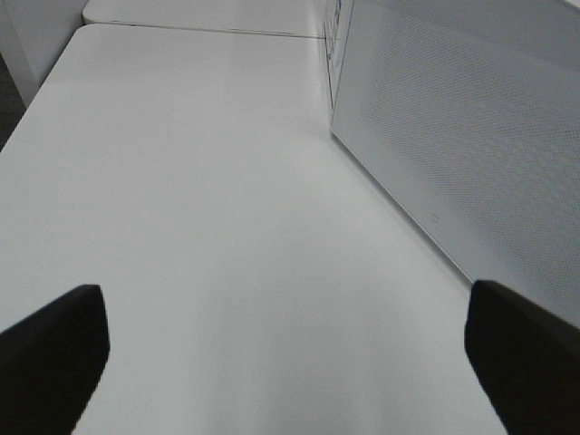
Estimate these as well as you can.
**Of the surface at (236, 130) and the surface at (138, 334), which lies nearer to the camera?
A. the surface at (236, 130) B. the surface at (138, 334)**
B

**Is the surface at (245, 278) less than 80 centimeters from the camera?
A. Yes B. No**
A

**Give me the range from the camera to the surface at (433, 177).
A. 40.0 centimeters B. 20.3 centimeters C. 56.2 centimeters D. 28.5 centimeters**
A

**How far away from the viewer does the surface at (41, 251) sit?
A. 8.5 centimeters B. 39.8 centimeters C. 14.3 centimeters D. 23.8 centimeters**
B

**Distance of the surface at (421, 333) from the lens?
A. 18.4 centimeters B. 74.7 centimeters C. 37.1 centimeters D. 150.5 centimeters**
C

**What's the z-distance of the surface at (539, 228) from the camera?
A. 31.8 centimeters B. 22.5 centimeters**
A

